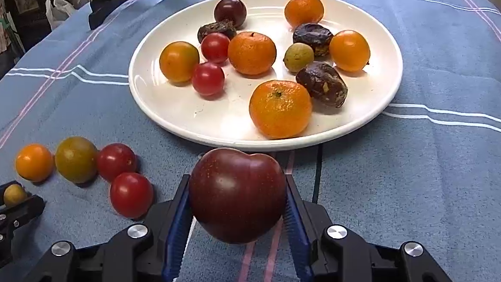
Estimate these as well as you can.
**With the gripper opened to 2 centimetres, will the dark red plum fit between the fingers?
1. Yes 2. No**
2. No

